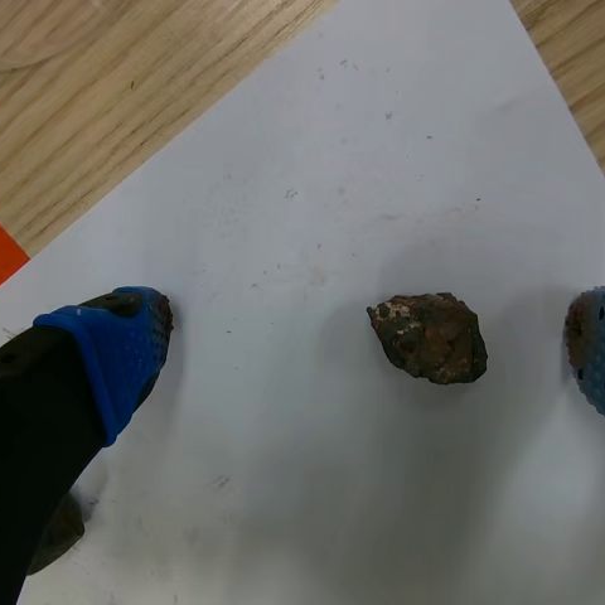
The width of the rough brown mineral located at (429,333) is 2 centimeters.
A straight line from the rough brown mineral located at (429,333) to the white paper located at (289,472) would be 6 centimeters long.
